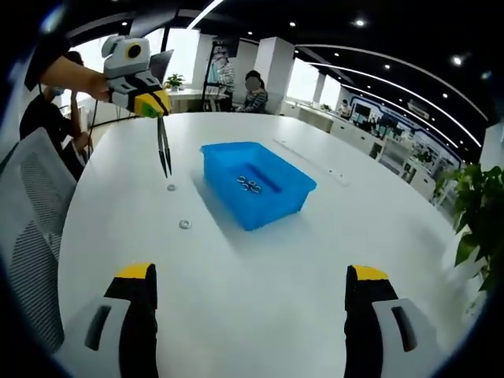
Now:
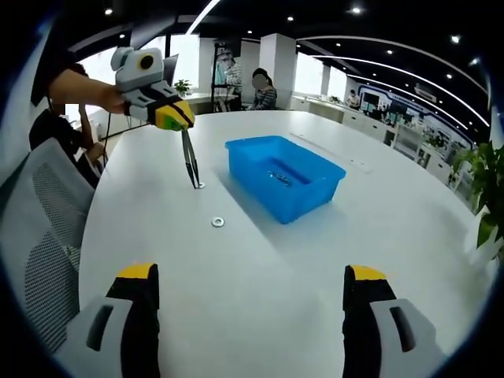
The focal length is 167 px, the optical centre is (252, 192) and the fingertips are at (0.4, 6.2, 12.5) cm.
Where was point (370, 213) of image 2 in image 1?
[341, 226]
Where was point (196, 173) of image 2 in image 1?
[168, 164]
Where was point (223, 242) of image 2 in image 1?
[188, 244]
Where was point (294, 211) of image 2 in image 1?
[259, 219]
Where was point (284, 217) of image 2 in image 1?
[249, 224]
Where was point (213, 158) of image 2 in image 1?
[190, 160]
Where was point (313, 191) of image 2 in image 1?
[281, 200]
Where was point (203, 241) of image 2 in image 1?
[170, 242]
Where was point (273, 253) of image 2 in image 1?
[235, 259]
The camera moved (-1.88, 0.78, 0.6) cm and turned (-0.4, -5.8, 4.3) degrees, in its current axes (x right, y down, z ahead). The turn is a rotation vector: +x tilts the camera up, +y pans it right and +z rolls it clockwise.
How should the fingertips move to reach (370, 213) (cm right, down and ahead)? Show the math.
In image 1: (341, 226)
Lens distortion: too large to triangulate
Estimated depth ≈ 22.2 cm
Right of the camera ≈ 19.3 cm
Down from the camera ≈ 3.5 cm
Offset = (right, down, depth) - fingertips = (19.3, 3.5, 22.2) - (0.4, 6.2, 12.5) = (18.9, -2.7, 9.7) cm
If I closed now, would that point be between the fingertips? no
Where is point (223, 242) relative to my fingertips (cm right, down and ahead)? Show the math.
In image 1: (188, 244)
Lens distortion: too large to triangulate
Estimated depth ≈ 17.4 cm
Right of the camera ≈ -3.2 cm
Down from the camera ≈ 5.4 cm
Offset = (right, down, depth) - fingertips = (-3.2, 5.4, 17.4) - (0.4, 6.2, 12.5) = (-3.6, -0.8, 4.9) cm
If I closed now, would that point be between the fingertips? no
